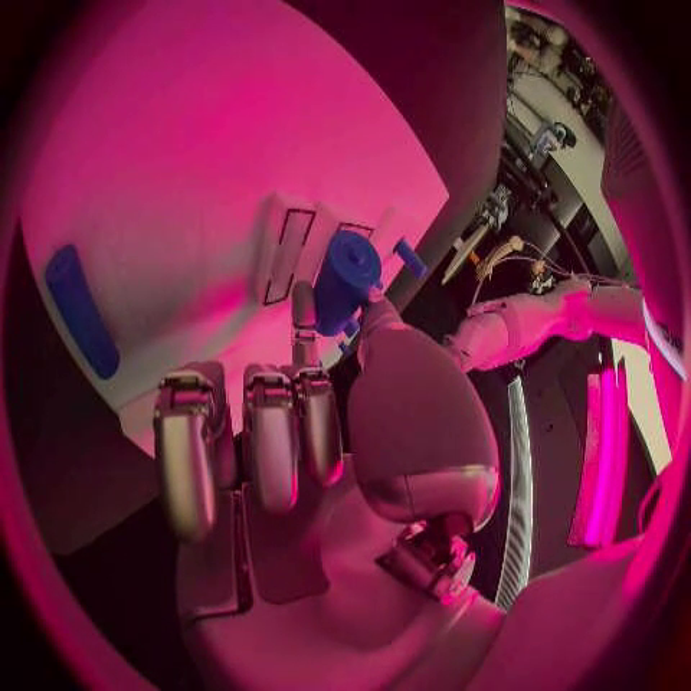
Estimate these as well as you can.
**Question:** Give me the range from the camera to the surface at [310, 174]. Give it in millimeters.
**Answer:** Roughly 88 mm.

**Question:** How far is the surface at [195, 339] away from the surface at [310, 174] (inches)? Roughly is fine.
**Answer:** Estimated: 4 in.

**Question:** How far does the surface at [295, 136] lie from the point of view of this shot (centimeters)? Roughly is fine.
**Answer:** It's roughly 7 cm from the lens.

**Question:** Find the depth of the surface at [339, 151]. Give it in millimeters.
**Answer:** Its depth is about 87 mm.

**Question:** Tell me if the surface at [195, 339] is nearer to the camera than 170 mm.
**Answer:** Yes

